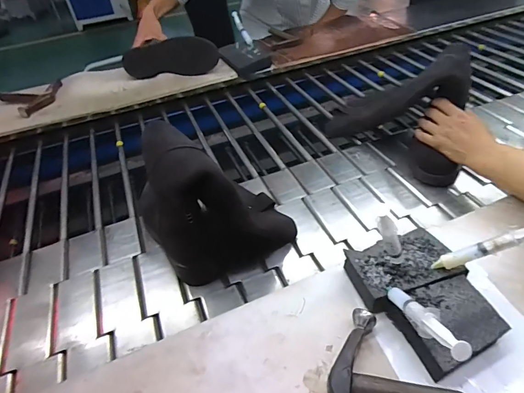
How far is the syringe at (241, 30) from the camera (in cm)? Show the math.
Endpoints: (232, 11), (251, 46)
Physical size: about 12.3 cm
Size in the image = sqrt((251 - 232)^2 + (46 - 11)^2) = 40 px
Focal length: about 360 px
Distance from the camera = focal length * physical size / size in the image = 360 * 12.3 / 40 = 110.7 cm
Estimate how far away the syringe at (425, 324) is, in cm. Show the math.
Endpoints: (387, 295), (472, 355)
Physical size: about 10.0 cm
Size in the image = sqrt((472 - 387)^2 + (355 - 295)^2) = 104 px
Distance from the camera = focal length * physical size / size in the image = 360 * 10.0 / 104 = 34.6 cm
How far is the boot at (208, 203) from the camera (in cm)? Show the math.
Endpoints: (143, 129), (293, 241)
Physical size: about 28.5 cm
Size in the image = sqrt((293 - 143)^2 + (241 - 129)^2) = 187 px
Distance from the camera = focal length * physical size / size in the image = 360 * 28.5 / 187 = 54.9 cm
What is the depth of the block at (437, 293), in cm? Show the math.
Endpoints: (344, 249), (440, 379)
Physical size: about 19.8 cm
Size in the image = sqrt((440 - 344)^2 + (379 - 249)^2) = 162 px
Distance from the camera = focal length * physical size / size in the image = 360 * 19.8 / 162 = 44.0 cm
